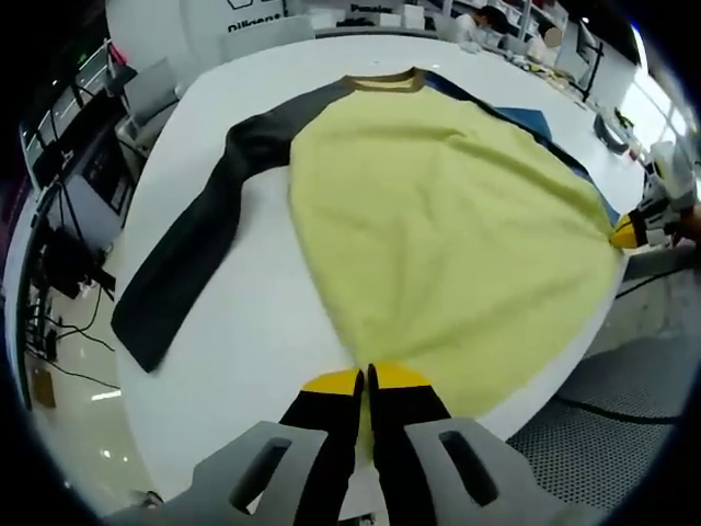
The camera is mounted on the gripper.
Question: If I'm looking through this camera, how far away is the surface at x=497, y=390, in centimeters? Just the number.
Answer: 11.1

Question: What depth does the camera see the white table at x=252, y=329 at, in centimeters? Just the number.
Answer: 13.4

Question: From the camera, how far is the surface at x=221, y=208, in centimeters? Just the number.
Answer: 16.4

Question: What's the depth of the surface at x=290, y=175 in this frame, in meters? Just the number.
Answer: 0.192

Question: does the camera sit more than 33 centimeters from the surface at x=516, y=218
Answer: nope

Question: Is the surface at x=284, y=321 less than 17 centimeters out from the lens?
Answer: yep

